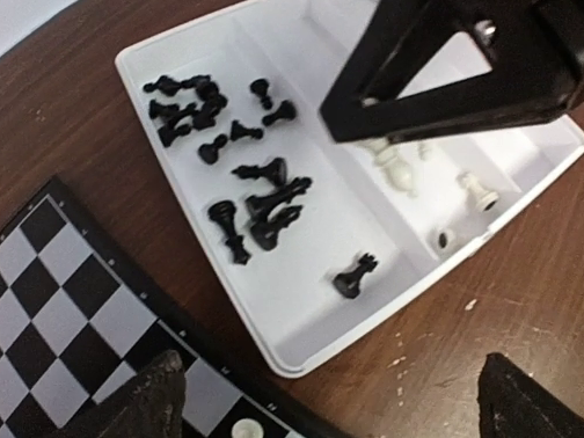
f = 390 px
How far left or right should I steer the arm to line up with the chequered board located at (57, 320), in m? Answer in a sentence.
Measured left/right from the fingertips, the chequered board located at (57, 320) sits 0.167 m to the left.

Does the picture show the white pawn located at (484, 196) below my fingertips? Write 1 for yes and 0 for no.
0.

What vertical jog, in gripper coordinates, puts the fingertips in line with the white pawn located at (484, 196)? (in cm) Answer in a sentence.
The up/down offset of the white pawn located at (484, 196) from the tool axis, in the end effector's frame, is 3.1 cm down.

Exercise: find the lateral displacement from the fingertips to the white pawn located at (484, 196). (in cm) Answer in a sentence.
I need to move sideways to line up with the white pawn located at (484, 196), and the move is 10.4 cm to the right.

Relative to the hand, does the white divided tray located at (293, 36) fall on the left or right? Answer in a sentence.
To reach the white divided tray located at (293, 36), the hand has to go left.

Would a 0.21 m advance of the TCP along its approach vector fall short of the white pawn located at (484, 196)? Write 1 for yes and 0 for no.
0

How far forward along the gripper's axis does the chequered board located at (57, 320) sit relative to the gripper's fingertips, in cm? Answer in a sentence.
The forward offset of the chequered board located at (57, 320) from the gripper's fingertips along the gripper's axis is 7.0 cm.

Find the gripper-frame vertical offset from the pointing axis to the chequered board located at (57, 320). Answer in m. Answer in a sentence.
The gripper's vertical error to the chequered board located at (57, 320), expressed in its own frame, is 0.071 m down.

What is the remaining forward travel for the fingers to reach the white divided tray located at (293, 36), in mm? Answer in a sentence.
Depth-wise, along the approach, the white divided tray located at (293, 36) lies in front of the fingers by 304 mm.

